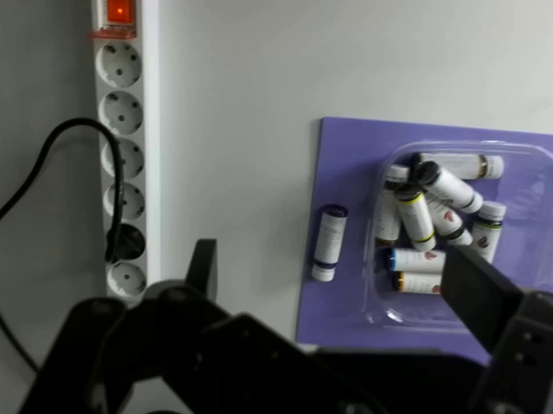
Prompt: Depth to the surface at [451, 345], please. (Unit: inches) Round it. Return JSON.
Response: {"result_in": 19}

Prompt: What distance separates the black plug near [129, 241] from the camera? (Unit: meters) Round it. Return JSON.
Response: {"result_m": 0.41}

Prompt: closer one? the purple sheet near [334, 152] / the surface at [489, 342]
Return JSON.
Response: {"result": "surface at [489, 342]"}

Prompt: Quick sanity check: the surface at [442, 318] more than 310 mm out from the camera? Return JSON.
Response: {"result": true}

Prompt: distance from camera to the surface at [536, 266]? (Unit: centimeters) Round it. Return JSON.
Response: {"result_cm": 45}

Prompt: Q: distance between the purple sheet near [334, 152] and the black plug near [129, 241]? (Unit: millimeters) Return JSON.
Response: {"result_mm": 222}

